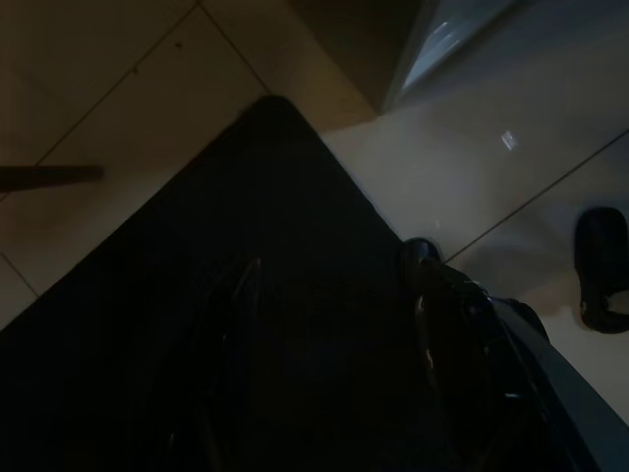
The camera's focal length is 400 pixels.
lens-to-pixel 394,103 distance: 58.9 centimetres.
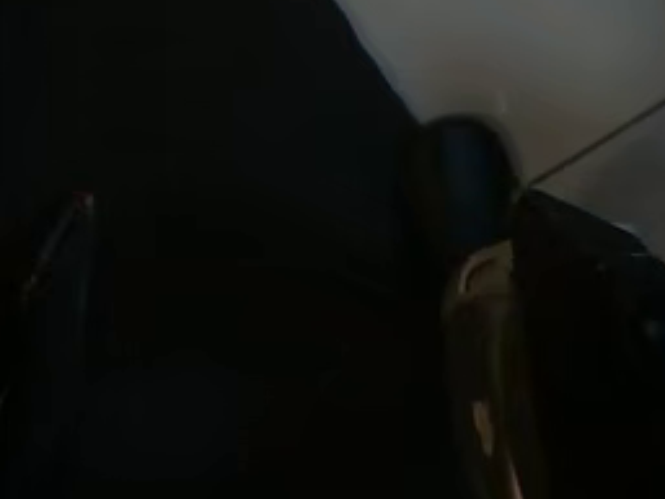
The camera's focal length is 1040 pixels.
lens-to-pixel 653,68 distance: 62.2 centimetres.
